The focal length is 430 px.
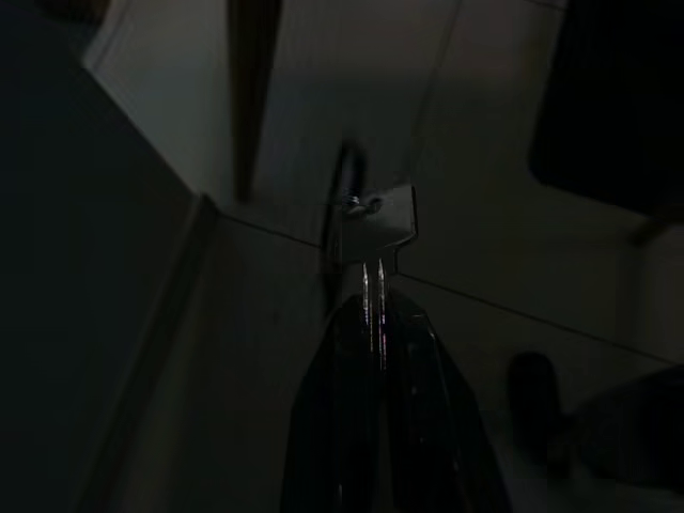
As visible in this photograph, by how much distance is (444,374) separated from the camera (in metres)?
0.076

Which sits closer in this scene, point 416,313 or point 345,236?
point 416,313

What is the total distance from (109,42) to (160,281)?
1.814 ft

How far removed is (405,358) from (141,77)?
0.919 meters

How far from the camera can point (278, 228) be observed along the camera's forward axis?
2.470 feet

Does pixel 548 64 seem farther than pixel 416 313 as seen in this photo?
Yes

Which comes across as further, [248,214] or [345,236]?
[248,214]

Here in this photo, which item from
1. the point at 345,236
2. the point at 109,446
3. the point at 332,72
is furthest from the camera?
the point at 332,72

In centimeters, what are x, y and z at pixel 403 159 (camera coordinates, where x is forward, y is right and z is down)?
(78.2, 11.0, -17.4)

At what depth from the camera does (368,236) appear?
121mm

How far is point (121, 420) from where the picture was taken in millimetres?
626

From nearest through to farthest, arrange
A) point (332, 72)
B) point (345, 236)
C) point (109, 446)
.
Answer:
point (345, 236)
point (109, 446)
point (332, 72)

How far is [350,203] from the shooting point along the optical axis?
132mm

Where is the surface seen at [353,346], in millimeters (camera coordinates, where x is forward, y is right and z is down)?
(86, 2, 18)

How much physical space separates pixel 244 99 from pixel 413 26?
1.665ft

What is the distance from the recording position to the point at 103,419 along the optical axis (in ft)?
1.885

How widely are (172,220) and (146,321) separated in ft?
0.490

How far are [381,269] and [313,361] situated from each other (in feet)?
0.128

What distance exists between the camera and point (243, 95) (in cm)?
48.6

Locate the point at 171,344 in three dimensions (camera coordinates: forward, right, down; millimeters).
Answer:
(714, -287, 150)

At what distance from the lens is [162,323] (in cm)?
66.2

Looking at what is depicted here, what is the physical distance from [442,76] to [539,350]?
530mm

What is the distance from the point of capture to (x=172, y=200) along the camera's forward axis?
58.9cm
